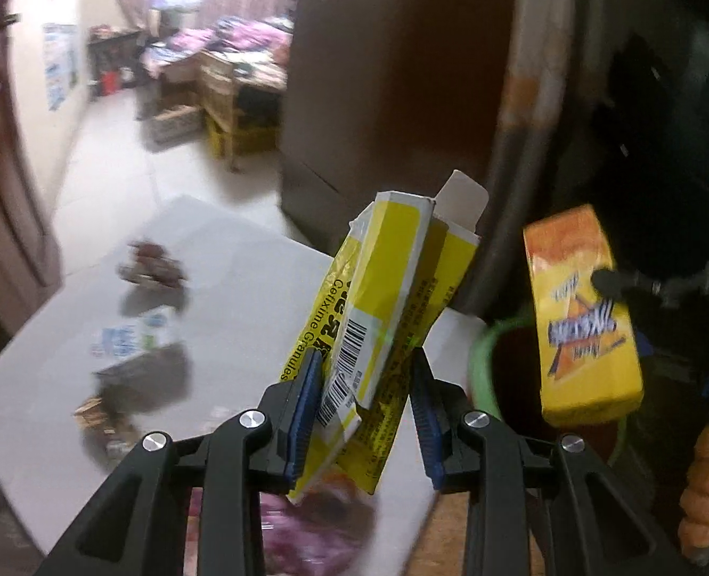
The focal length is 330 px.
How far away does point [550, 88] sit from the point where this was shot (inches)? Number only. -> 8.8
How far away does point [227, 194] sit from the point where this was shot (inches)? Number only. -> 50.2
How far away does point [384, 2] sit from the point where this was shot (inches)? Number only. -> 17.8
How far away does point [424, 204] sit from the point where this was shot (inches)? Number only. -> 3.1
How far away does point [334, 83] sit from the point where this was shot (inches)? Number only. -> 27.4
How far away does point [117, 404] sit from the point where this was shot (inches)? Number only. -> 10.1
